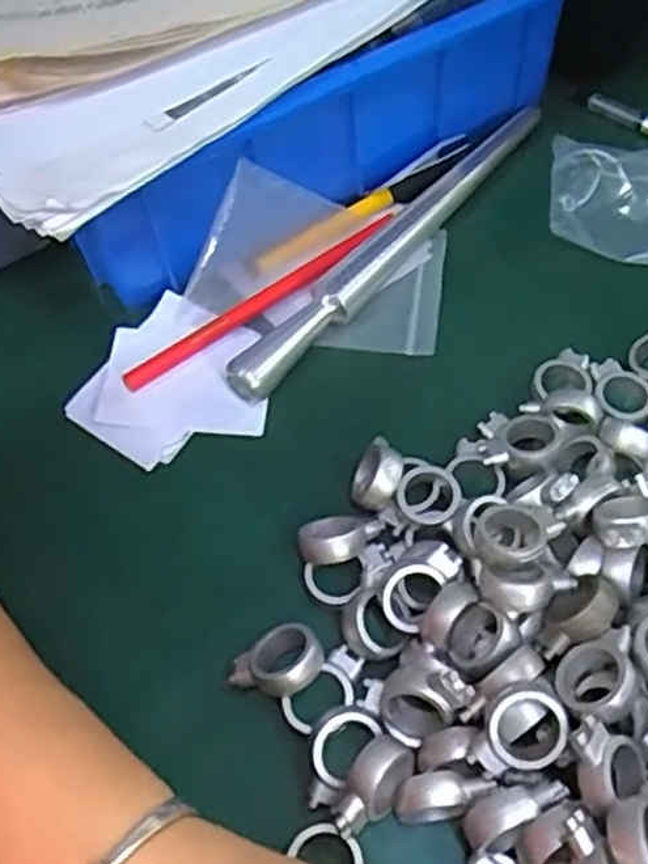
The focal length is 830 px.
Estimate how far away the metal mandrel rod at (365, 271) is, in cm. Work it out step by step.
Edges: (234, 391), (540, 109)
Real size: about 20.7 cm
Size in the image = sqrt((540 - 234)^2 + (391 - 109)^2) = 416 px
Distance = focal length * real size / size in the image = 830 * 20.7 / 416 = 41.3 cm
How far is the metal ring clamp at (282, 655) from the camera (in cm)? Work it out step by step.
Edges: (233, 661), (324, 661)
Real size: about 3.3 cm
Size in the image = 324 - 233 = 91 px
Distance = focal length * real size / size in the image = 830 * 3.3 / 91 = 30.1 cm
